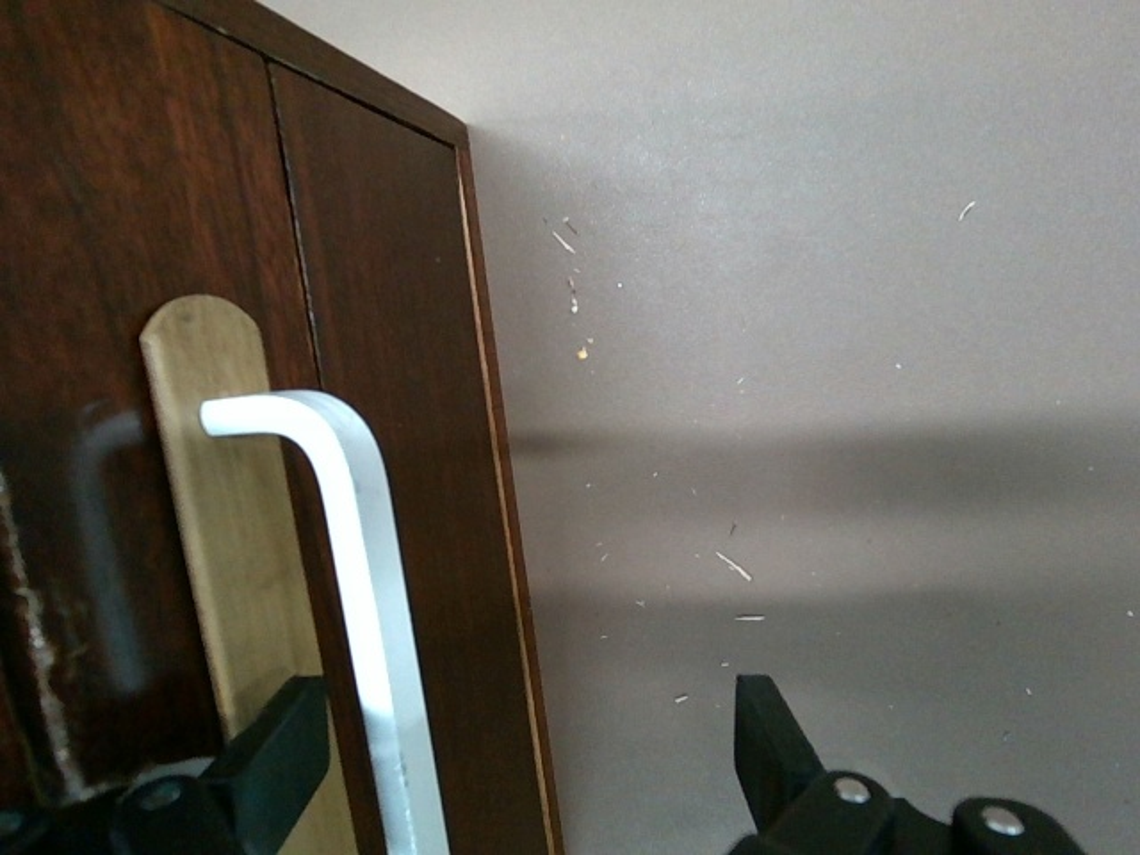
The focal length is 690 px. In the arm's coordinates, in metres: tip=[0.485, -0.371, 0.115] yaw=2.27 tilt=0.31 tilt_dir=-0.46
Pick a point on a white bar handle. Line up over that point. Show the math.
White bar handle: at (366, 590)
Where the gripper would land: (637, 525)
Offset right in the picture ≈ -0.020 m
Offset up in the picture ≈ 0.039 m (measured in the arm's xy plane; from this camera angle, the point appears below the landing spot)
Picture right, in the arm's axes = (cos(yaw), sin(yaw)) = (cos(2.27), sin(2.27)) = (-0.644, 0.765)
Picture up, in the arm's axes = (-sin(yaw), cos(yaw)) = (-0.765, -0.644)
Move = offset right · picture right + offset up · picture up = -0.020 · (-0.644, 0.765) + 0.039 · (-0.765, -0.644) = (-0.017, -0.040) m
Target = tip + move = (0.485, -0.371) + (-0.017, -0.040) = (0.468, -0.411) m
Distance to move = √((-0.017)² + (-0.040)²) = 0.043 m
Lined up before moving (within 0.02 m)? 0.043 ≥ 0.02, so no
